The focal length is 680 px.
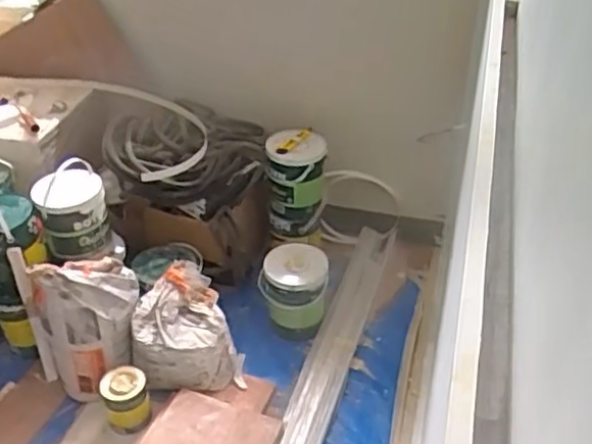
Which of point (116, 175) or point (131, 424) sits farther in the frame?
point (116, 175)

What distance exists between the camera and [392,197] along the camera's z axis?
2.007m

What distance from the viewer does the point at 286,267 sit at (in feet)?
5.902

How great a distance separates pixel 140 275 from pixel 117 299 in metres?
0.161

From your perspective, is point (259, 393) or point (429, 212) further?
point (429, 212)

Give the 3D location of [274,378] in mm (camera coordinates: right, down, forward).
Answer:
(-62, 443, 1942)

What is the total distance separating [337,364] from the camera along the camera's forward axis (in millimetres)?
1818

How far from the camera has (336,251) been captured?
217.1 centimetres

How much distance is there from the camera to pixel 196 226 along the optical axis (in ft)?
6.654

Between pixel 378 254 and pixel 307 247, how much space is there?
33.7 centimetres

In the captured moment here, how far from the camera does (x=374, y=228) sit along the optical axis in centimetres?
213.4

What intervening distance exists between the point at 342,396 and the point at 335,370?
2.89 inches

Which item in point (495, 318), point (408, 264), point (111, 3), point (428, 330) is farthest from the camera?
point (111, 3)

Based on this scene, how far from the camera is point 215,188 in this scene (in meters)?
1.966

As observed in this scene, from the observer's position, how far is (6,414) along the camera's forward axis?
1.798 meters

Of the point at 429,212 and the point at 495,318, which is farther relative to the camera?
the point at 429,212

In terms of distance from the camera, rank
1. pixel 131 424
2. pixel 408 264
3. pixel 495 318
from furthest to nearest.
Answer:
pixel 408 264
pixel 131 424
pixel 495 318

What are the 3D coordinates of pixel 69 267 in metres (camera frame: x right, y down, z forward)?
(-0.535, 0.108, 1.623)

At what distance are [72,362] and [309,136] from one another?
874 mm

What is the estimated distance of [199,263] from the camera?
6.382 feet

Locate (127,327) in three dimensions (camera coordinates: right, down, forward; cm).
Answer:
(-43.4, 27.0, 176.4)

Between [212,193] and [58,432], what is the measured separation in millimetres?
750

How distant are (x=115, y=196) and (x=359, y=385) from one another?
881 mm
